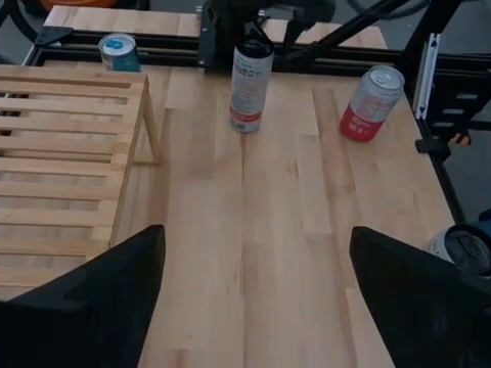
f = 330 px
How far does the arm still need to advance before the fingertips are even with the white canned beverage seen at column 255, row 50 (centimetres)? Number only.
39.8
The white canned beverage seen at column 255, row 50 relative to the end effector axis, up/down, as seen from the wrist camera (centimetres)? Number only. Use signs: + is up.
7.7
